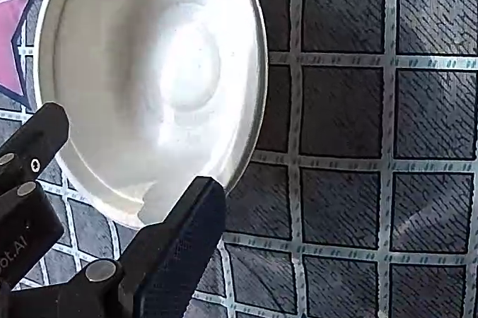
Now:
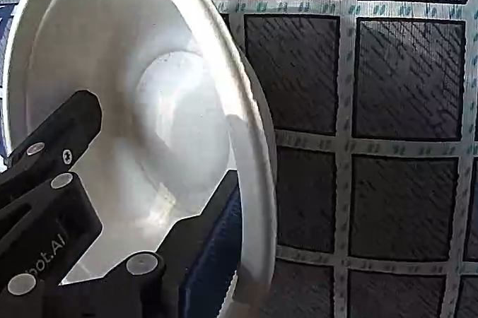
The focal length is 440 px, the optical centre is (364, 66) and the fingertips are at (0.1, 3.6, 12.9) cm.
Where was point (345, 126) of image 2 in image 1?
[296, 43]
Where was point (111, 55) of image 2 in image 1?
[128, 13]
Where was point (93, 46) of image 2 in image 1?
[113, 8]
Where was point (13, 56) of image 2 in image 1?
[44, 21]
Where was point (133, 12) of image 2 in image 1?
out of view
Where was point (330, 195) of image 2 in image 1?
[287, 102]
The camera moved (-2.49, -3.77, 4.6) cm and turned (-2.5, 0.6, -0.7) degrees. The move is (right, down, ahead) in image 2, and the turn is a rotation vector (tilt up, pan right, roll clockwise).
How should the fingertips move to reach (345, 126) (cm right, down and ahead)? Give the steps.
Match in image 1: (296, 43)
Lens distortion: small
With the camera's turn undone = (296, 43) rotated by (2.5, -0.6, 0.7) degrees = (291, 23)
Shift in y = 23 − 126 = -103 px
Pixels from centre = 23 − 66 = -43 px
Depth = (focal length × move down − pixels from centre × move ahead) / shift = (440 × (-3.77) − (-43) × 4.6) / (-103) = (-1658.8 − (-197.8)) / (-103) = -1461 / (-103) = 14.2 cm
Right of the camera = (x − centre x) × depth / focal length = (345 − 364) × 14.2 / 440 = -0.6 cm
Down from the camera = (y − centre y) × depth / focal length = (126 − 66) × 14.2 / 440 = 1.9 cm
Offset = (right, down, depth) − fingertips = (-0.6, 1.9, 14.2) − (0.1, 3.6, 12.9) = (-0.7, -1.7, 1.3) cm
Between the fingers? no
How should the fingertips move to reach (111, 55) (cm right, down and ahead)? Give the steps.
Match in image 1: (128, 13)
Lens distortion: too large to triangulate
Estimated depth ≈ 14.8 cm
Right of the camera ≈ -9.7 cm
Down from the camera ≈ -0.4 cm
Offset = (right, down, depth) − fingertips = (-9.7, -0.4, 14.8) − (0.1, 3.6, 12.9) = (-9.8, -4.0, 1.9) cm
Between the fingers? no
